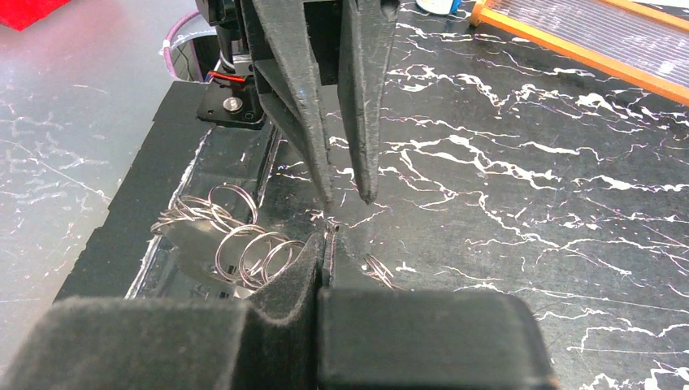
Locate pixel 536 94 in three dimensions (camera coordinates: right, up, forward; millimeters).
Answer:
(230, 125, 420)

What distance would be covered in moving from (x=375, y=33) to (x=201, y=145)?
10.23 inches

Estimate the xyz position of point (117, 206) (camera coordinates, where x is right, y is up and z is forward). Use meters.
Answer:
(-0.198, -0.007, 0.303)

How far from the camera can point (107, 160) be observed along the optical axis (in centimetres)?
32.9

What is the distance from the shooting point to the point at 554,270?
29.6 cm

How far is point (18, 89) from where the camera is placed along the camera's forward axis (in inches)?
14.74

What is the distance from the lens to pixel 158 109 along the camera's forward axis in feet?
1.210

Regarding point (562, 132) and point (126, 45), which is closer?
point (562, 132)

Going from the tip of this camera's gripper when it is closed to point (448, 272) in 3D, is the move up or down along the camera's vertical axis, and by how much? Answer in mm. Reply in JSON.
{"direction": "down", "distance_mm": 43}

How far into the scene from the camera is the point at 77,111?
36.1cm

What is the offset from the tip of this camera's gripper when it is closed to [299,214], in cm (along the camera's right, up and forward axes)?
(-3.2, 0.4, 16.2)

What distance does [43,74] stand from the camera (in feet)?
1.279

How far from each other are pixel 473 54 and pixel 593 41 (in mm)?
165

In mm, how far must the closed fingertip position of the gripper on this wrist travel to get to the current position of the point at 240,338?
115

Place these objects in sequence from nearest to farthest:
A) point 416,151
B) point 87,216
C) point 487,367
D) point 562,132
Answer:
point 487,367 < point 87,216 < point 416,151 < point 562,132

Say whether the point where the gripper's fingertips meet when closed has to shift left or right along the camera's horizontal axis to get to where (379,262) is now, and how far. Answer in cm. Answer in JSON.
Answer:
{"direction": "right", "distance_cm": 3.7}

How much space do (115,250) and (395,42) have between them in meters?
0.393

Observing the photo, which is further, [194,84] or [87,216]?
[194,84]

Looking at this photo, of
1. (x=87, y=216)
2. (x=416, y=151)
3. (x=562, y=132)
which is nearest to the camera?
(x=87, y=216)

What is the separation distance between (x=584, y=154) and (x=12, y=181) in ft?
1.824

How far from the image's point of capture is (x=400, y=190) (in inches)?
13.06

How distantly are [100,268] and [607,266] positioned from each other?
16.51 inches

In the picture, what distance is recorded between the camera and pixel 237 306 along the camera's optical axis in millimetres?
34

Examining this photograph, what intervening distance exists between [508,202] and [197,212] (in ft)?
0.927

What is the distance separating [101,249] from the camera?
28.1 cm

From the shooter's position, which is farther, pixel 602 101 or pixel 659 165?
pixel 602 101

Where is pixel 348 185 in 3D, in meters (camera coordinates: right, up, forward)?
(0.003, 0.012, 0.331)
